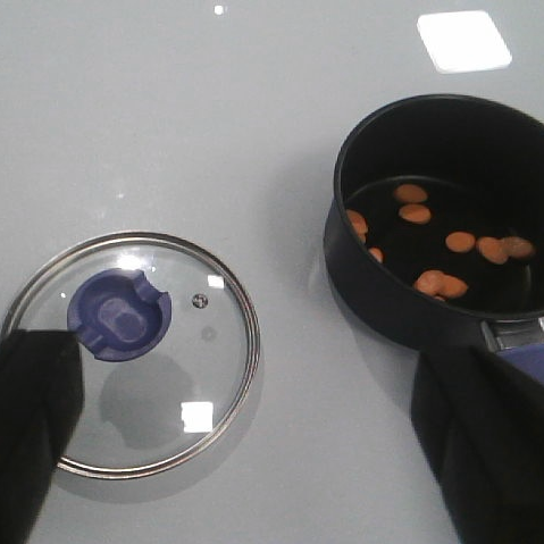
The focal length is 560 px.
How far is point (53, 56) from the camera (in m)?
0.52
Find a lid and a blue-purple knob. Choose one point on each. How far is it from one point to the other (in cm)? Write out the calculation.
Lid: at (161, 318), depth ≈ 33.2 cm
Blue-purple knob: at (118, 315), depth ≈ 33.8 cm
Difference across the image ≈ 2.7 cm
Depth difference = 33.8 − 33.2 = 0.6 cm
Total distance = √(difference across the image² + depth difference²) = √(2.7² + 0.6²) = 2.8 cm
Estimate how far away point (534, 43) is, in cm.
55.3
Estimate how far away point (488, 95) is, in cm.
51.3
